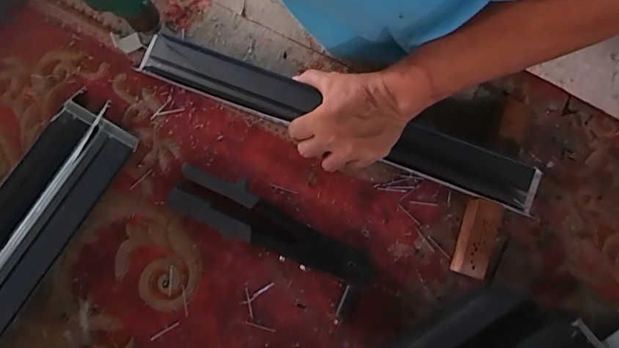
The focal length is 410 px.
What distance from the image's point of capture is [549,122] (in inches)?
19.62

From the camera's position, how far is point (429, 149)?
0.487m

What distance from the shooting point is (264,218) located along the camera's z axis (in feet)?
1.554

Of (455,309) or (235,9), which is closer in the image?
(455,309)

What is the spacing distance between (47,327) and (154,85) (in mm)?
306

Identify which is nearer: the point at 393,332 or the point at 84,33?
the point at 393,332

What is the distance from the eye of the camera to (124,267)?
489mm

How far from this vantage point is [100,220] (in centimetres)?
49.5

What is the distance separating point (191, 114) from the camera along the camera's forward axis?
0.514 m

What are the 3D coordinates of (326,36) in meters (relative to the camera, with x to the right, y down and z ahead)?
(0.019, -0.153, 0.452)

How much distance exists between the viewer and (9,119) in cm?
52.0

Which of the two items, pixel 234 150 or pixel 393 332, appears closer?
pixel 393 332

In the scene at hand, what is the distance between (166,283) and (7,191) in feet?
0.667

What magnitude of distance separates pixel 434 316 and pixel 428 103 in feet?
0.787

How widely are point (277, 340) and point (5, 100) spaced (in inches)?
17.62

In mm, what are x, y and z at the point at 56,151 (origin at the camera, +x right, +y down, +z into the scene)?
(-294, -27, 486)

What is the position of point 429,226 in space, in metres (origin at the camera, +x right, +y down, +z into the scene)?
(0.144, 0.063, 0.486)

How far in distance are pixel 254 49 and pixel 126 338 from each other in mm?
376

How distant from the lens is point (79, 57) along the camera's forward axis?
0.527 meters

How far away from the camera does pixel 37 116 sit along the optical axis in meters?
0.519

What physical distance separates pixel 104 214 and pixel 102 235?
0.025 meters
